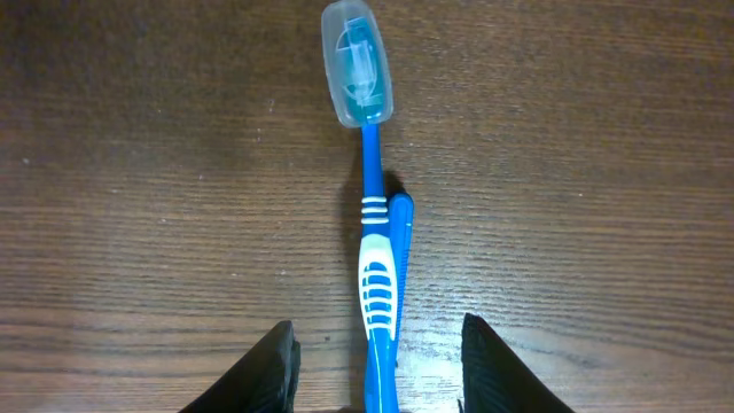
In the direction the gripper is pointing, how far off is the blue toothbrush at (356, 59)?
1.7 in
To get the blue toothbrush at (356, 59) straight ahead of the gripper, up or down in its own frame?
up
